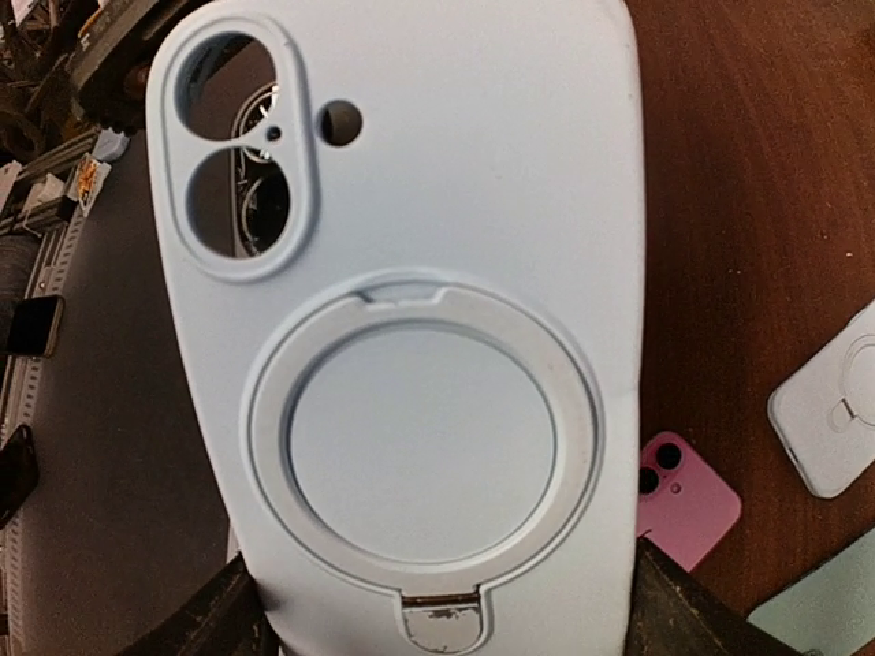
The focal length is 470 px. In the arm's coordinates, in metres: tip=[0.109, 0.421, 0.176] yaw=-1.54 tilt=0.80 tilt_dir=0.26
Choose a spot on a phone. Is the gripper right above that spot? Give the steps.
Phone: pixel (688, 506)
Where the gripper would land: (451, 573)
Gap right in the picture ≈ 0.093 m
Gap up in the picture ≈ 0.001 m
Picture right, in the arm's axes = (cos(yaw), sin(yaw)) = (cos(-1.54), sin(-1.54)) = (0.031, -1.000)
Picture up, in the arm's axes = (-sin(yaw), cos(yaw)) = (1.000, 0.031)
Move = gap right × picture right + gap up × picture up = 0.093 × (0.031, -1.000) + 0.001 × (1.000, 0.031) = (0.004, -0.093) m
New position = tip + move = (0.109, 0.421) + (0.004, -0.093) = (0.113, 0.328) m
Distance to move = √(0.004² + (-0.093)²) = 0.093 m
Lined up (within 0.02 m)? 0.093 ≥ 0.02, so no
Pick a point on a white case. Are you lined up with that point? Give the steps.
White case: pixel (414, 375)
Where the gripper would land: (451, 573)
Gap right in the picture ≈ 0.005 m, after correcting for the viewing angle (in raw pixels, the point is left of the landing spot)
Gap up in the picture ≈ 0.036 m
Picture right, in the arm's axes = (cos(yaw), sin(yaw)) = (cos(-1.54), sin(-1.54)) = (0.031, -1.000)
Picture up, in the arm's axes = (-sin(yaw), cos(yaw)) = (1.000, 0.031)
Move = gap right × picture right + gap up × picture up = 0.005 × (0.031, -1.000) + 0.036 × (1.000, 0.031) = (0.036, -0.004) m
New position = tip + move = (0.109, 0.421) + (0.036, -0.004) = (0.145, 0.417) m
Distance to move = √(0.036² + (-0.004)²) = 0.036 m
Lined up (within 0.02 m)? 0.036 ≥ 0.02, so no
